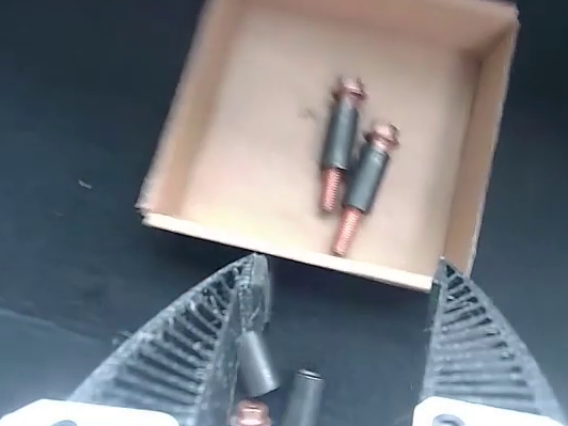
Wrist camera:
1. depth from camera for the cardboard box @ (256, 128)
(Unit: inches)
11.2 in
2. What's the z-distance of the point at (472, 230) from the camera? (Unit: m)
0.242 m
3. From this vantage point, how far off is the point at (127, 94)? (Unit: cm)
29.0 cm
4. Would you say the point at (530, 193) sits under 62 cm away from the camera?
yes
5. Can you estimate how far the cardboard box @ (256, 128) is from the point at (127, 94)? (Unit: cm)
8.1 cm
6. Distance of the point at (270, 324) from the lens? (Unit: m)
0.270 m
